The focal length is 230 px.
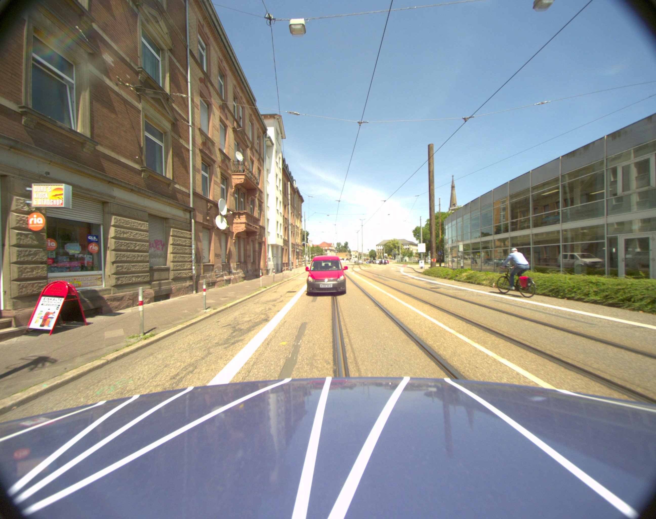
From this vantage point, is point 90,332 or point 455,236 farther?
point 455,236

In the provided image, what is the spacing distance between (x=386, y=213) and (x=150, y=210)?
3828 cm

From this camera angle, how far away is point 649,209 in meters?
9.55

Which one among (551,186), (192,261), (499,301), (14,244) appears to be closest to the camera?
(14,244)

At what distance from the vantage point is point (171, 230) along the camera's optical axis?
379 inches

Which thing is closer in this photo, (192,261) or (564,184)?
(192,261)

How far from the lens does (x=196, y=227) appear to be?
1141cm

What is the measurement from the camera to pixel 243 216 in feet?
51.4

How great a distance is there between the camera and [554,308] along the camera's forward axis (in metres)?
7.15

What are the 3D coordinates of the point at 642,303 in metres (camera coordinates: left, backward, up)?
(-8.38, -6.16, -1.11)

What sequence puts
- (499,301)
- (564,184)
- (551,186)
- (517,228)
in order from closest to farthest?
(499,301) → (564,184) → (551,186) → (517,228)

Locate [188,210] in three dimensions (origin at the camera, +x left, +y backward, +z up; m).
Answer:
(6.43, -10.53, 2.36)

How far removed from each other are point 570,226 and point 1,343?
70.8ft

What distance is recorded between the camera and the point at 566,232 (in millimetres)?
13598

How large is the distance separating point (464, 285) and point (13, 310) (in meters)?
17.0

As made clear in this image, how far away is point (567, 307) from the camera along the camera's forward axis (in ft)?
23.9

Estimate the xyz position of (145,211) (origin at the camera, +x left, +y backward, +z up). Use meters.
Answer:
(6.58, -8.25, 1.81)

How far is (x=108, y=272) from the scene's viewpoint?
687 cm

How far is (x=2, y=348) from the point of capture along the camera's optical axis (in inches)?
174

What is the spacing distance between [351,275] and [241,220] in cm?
1178

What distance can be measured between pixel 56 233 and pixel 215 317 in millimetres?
4939

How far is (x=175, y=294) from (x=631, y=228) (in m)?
21.1

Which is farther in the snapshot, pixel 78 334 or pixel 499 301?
pixel 499 301
